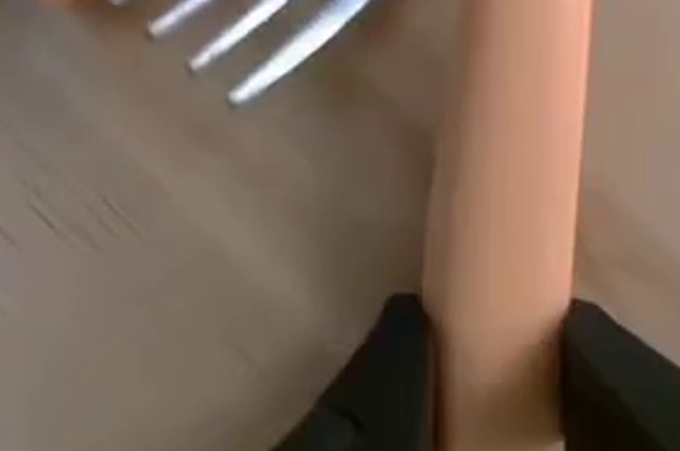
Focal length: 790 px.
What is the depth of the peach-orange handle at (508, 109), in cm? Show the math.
Real size ≈ 1.6 cm
Endpoints: (451, 105), (584, 115)
Apparent size = √((584 − 451)² + (115 − 105)²) = 133 px
Distance = focal length × real size / apparent size = 790 × 1.6 / 133 = 9.5 cm
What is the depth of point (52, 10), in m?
0.097
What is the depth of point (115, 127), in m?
0.098
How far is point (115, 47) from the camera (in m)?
0.098
